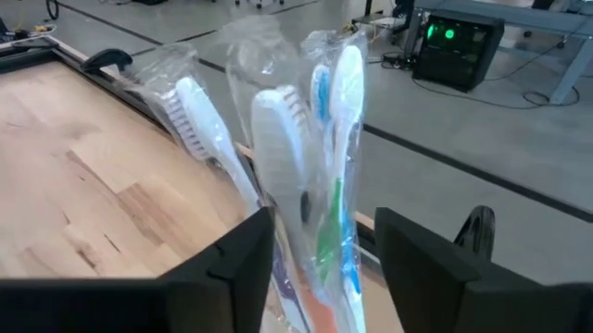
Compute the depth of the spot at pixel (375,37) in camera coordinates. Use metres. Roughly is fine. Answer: 3.17 metres.
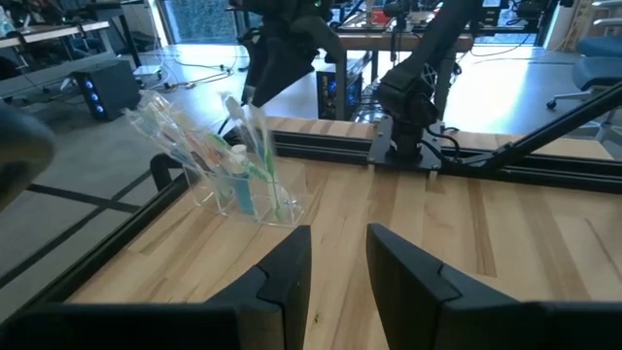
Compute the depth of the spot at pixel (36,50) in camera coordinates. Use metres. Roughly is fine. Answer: 2.97 metres.
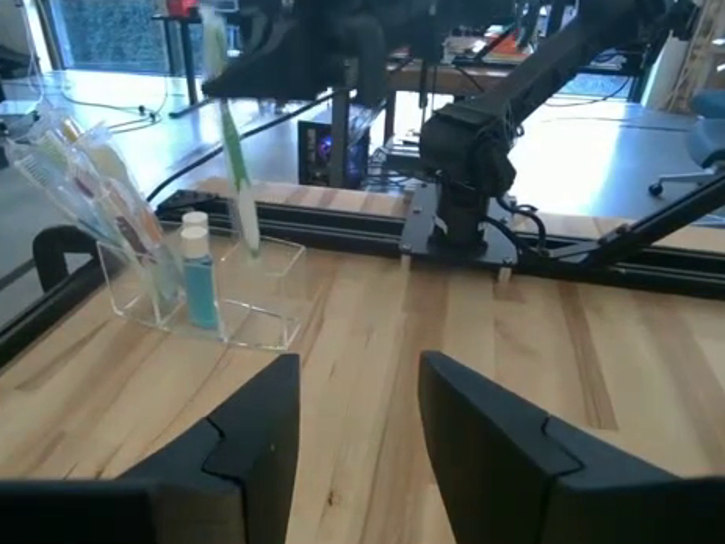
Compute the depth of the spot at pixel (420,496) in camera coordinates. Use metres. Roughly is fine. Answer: 0.32 metres.
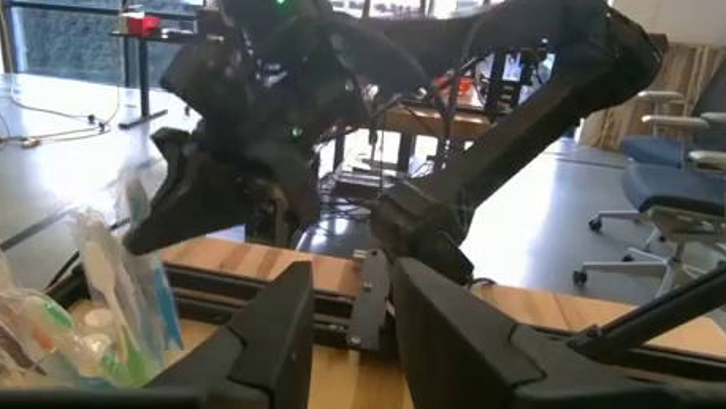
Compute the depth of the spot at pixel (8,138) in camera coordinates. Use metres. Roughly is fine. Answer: 3.30 metres.
